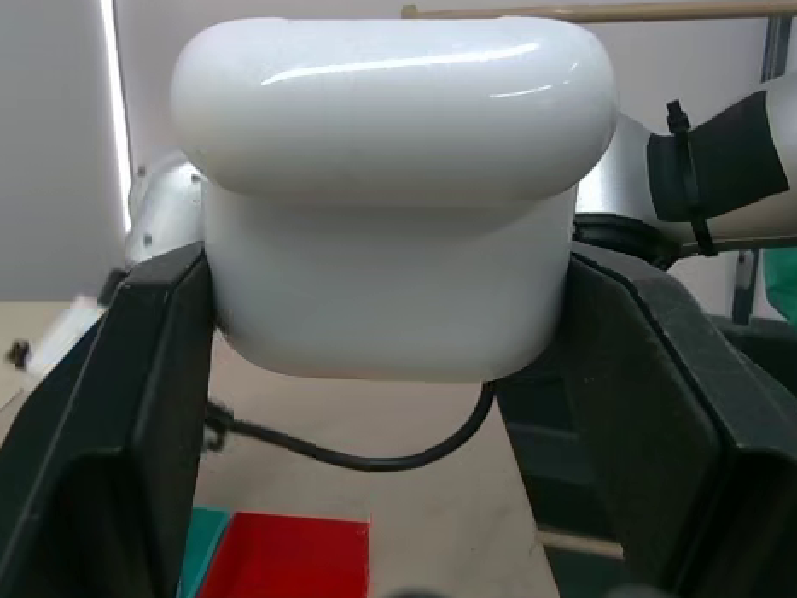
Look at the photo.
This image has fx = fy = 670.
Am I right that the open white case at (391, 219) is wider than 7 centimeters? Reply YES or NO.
NO.
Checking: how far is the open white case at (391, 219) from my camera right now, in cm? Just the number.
8.6
